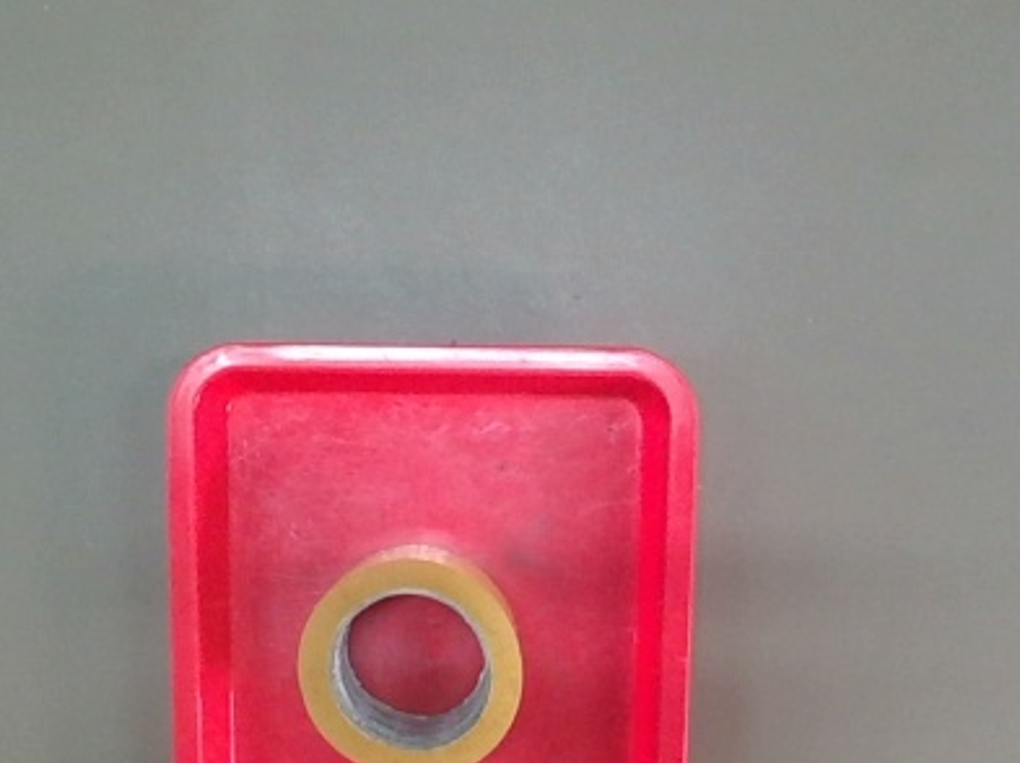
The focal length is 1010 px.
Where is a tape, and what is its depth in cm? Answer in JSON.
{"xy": [395, 746], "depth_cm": 49.9}
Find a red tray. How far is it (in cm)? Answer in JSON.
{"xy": [541, 463], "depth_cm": 53.0}
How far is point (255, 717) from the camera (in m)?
0.544
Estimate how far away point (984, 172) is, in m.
0.516
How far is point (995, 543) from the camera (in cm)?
53.5
